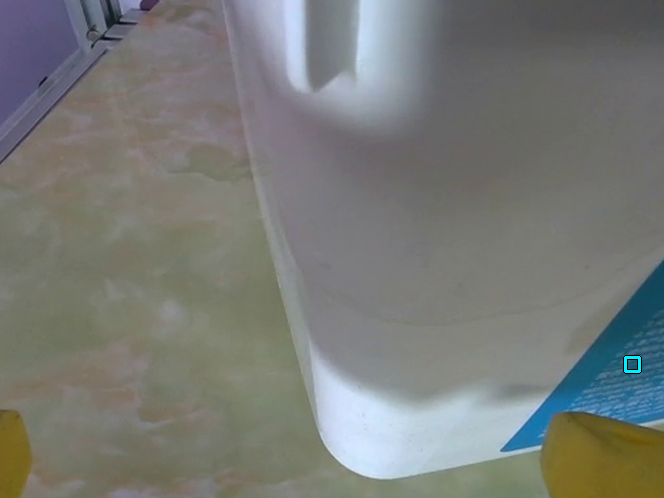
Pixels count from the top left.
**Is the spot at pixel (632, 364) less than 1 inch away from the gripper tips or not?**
no

